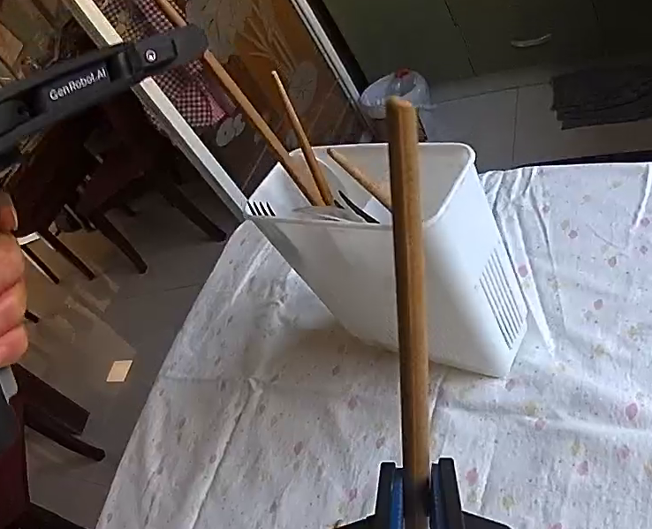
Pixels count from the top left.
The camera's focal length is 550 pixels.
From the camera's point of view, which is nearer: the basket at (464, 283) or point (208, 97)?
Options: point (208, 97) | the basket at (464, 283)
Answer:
the basket at (464, 283)
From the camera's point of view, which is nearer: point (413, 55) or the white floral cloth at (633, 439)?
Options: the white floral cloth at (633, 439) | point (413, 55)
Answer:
the white floral cloth at (633, 439)
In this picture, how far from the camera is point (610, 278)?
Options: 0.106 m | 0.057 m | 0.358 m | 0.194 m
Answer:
0.358 m
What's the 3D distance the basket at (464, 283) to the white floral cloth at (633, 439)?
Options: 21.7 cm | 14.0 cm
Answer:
14.0 cm
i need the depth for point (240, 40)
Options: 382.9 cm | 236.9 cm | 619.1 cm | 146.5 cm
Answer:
146.5 cm
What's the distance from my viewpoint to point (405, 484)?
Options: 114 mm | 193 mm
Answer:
114 mm
